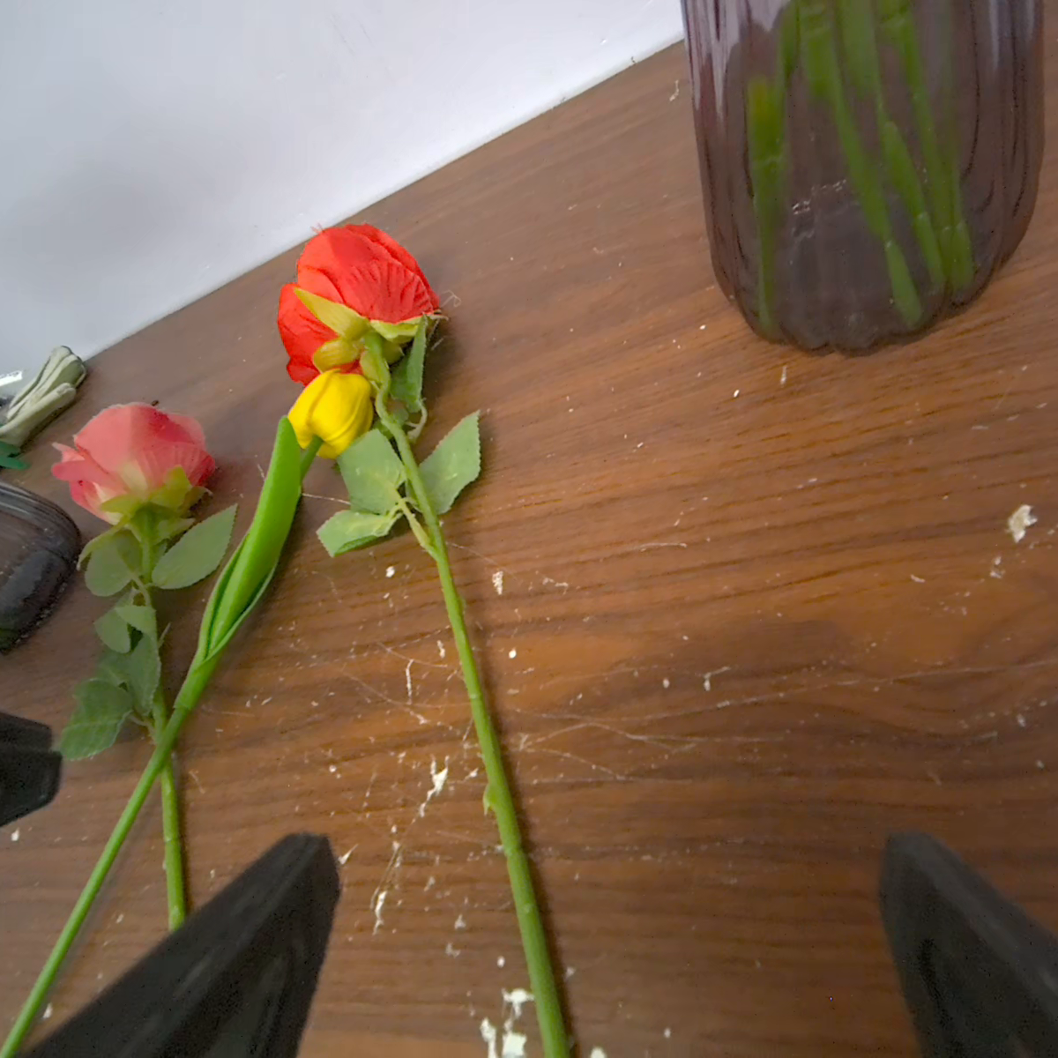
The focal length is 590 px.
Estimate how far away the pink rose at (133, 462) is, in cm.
31.3
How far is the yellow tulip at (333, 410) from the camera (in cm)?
28.9
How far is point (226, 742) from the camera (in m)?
0.25
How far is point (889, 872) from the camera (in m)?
0.09
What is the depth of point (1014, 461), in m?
0.17
